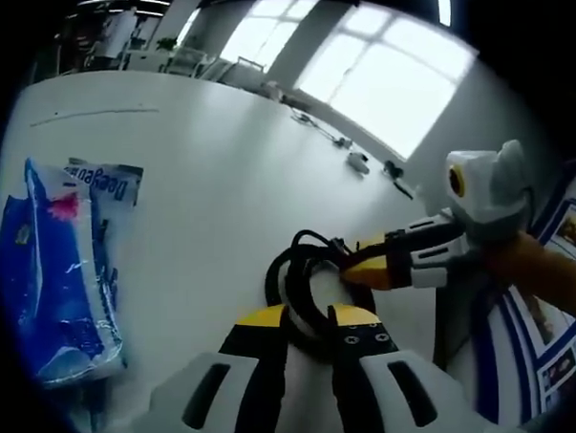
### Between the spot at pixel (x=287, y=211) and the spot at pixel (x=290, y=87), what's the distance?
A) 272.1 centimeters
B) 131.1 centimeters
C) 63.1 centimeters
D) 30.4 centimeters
A) 272.1 centimeters

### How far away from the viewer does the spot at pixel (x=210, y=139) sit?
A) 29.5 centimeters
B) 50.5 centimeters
A) 29.5 centimeters

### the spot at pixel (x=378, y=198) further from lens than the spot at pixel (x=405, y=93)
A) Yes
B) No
B) No

